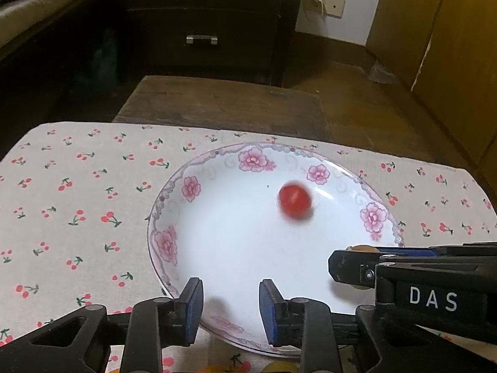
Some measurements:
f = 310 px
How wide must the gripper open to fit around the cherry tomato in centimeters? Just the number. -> 2.9
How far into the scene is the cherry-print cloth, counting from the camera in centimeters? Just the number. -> 22.9
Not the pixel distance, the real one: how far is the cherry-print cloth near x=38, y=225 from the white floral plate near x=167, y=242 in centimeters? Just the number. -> 12.3
